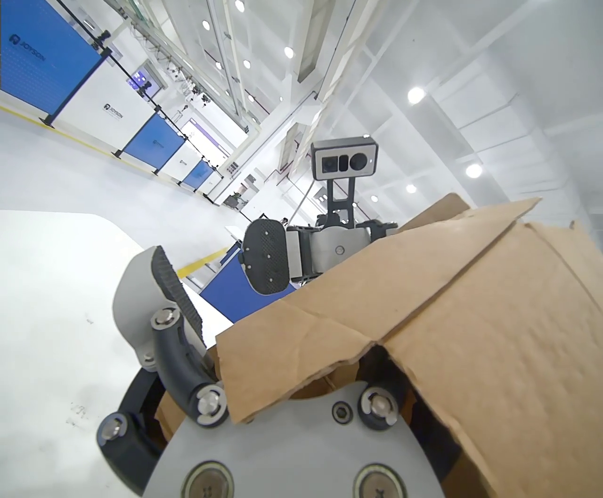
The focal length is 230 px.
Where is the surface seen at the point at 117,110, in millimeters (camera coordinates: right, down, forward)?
(-2499, -2052, 3011)

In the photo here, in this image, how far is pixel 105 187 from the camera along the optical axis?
2425mm

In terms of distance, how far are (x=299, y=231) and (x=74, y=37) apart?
344.6 centimetres

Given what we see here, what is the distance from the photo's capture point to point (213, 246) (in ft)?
12.432

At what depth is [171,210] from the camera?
12.056 feet

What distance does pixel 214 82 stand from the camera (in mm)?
5650

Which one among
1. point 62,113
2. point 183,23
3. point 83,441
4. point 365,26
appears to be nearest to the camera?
point 83,441

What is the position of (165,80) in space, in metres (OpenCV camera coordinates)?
(-3.105, -4.213, 5.188)

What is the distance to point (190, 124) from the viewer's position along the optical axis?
18.574 feet

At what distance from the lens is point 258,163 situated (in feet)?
19.234

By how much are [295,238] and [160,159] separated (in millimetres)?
5283

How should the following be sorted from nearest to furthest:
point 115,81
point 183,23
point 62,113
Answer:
1. point 62,113
2. point 115,81
3. point 183,23

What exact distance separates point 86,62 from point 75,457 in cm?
366.4

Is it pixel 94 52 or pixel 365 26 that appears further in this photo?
pixel 365 26

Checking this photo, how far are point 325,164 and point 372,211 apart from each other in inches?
274.07

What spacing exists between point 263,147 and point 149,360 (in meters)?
6.102

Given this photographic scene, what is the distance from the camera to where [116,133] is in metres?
3.277

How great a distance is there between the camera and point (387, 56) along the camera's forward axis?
331.9cm

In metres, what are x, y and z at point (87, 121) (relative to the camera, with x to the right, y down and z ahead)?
(-2.739, -1.774, 2.783)

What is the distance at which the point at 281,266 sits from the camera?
172 millimetres

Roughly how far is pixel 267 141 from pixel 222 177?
158.0cm

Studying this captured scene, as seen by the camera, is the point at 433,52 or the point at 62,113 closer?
the point at 62,113

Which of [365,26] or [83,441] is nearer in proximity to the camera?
[83,441]
